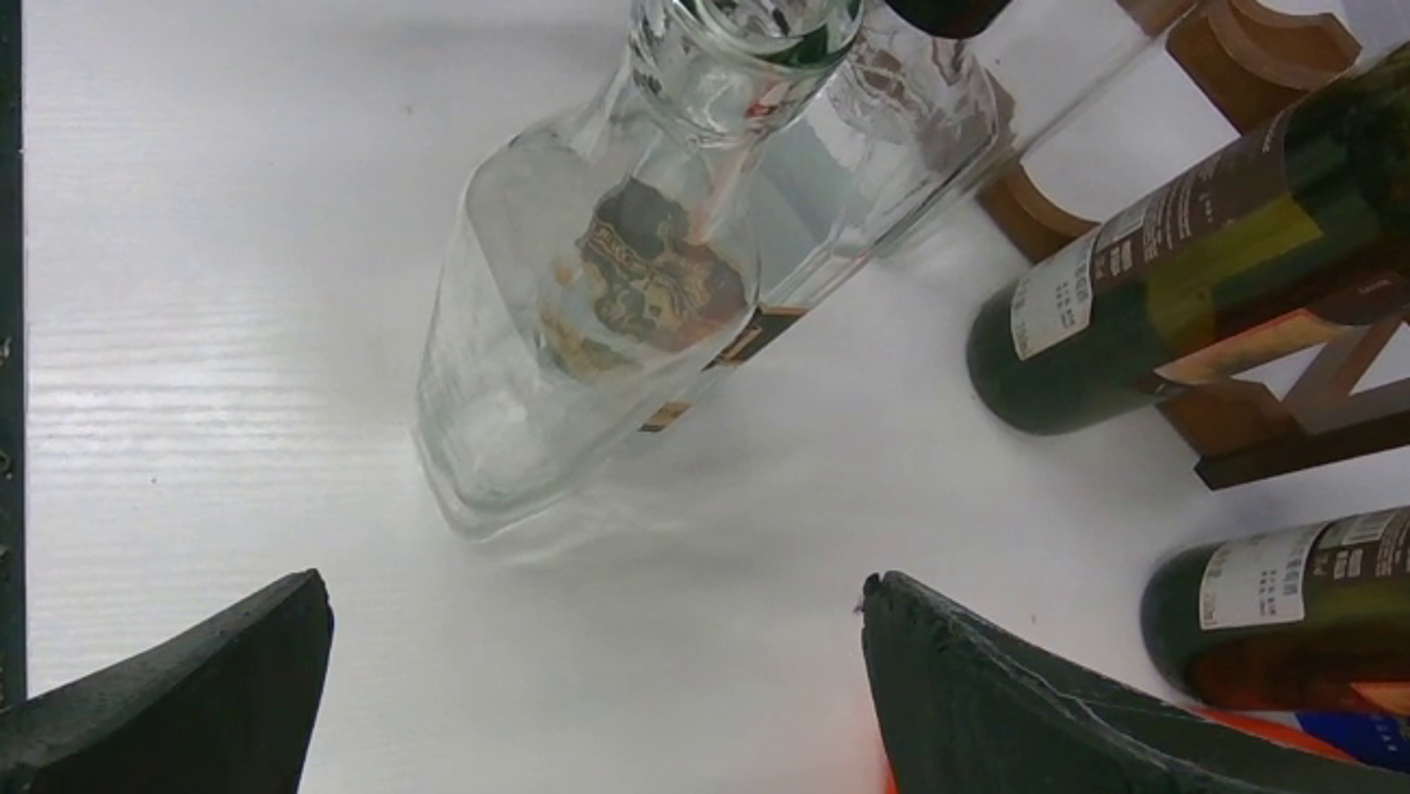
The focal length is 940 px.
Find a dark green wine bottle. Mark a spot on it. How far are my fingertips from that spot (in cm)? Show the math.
Where the fingertips would meet: pixel (592, 590), depth ≈ 15.0 cm
Dark green wine bottle: pixel (1352, 215), depth ≈ 26.9 cm
Ahead = object depth - fingertip depth = 26.9 - 15.0 = 11.9 cm
Right of the fingertips ≈ 21.9 cm
Down from the fingertips ≈ -9.5 cm
Straight-line distance = √(ahead² + right² + down²) = √(11.9² + 21.9² + (-9.5)²) = 26.7 cm
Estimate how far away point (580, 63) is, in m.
0.41
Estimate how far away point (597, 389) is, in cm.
20.1
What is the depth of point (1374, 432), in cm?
38.1
